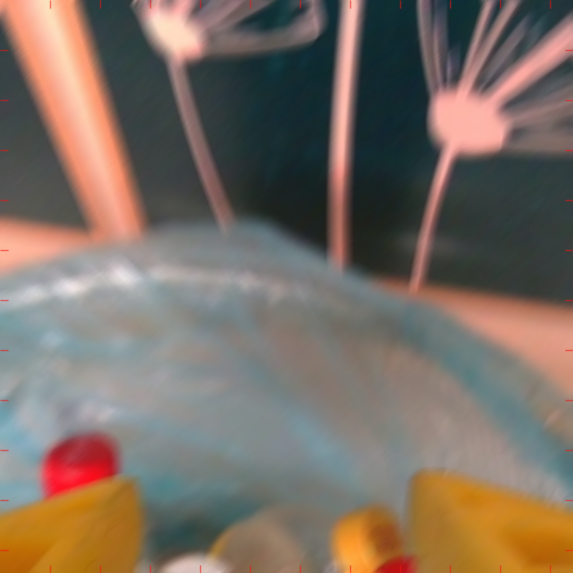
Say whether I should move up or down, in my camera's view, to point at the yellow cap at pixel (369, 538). Down
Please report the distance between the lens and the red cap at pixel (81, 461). 0.201m
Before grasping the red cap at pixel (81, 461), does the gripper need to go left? Yes
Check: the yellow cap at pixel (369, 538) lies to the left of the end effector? No
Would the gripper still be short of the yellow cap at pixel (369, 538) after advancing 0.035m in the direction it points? Yes
